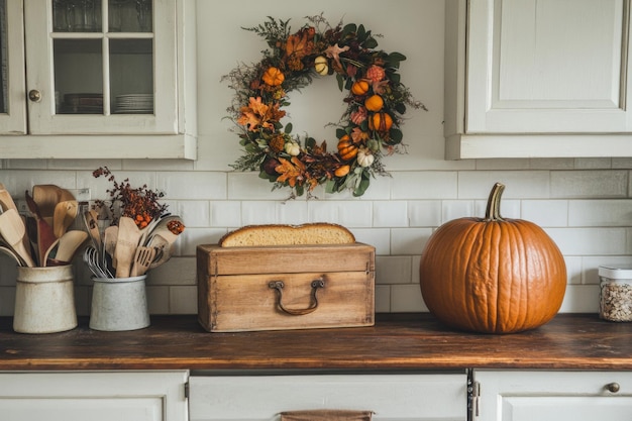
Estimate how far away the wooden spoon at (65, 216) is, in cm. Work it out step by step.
Edge pixels: (66, 200), (60, 237)
Physical size across the line of sight ≈ 11.7 cm
Size in the image = √((66 - 60)² + (237 - 200)²) = 37 px
Focal length ≈ 600 px
Depth = focal length · physical size / size in the image = 600 · 11.7 / 37 = 189.7 cm
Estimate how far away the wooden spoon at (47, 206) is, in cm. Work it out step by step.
Edge pixels: (48, 184), (48, 223)
Physical size across the line of sight ≈ 12.7 cm
Size in the image = 223 - 184 = 39 px
Depth = focal length · physical size / size in the image = 600 · 12.7 / 39 = 195.4 cm
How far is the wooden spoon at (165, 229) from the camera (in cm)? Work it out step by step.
Edge pixels: (171, 215), (151, 240)
Physical size across the line of sight ≈ 10.2 cm
Size in the image = √((171 - 151)² + (240 - 215)²) = 32 px
Depth = focal length · physical size / size in the image = 600 · 10.2 / 32 = 191.2 cm
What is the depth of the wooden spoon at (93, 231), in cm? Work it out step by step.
Edge pixels: (90, 209), (99, 252)
Physical size across the line of sight ≈ 14.1 cm
Size in the image = √((99 - 90)² + (252 - 209)²) = 44 px
Depth = focal length · physical size / size in the image = 600 · 14.1 / 44 = 192.3 cm
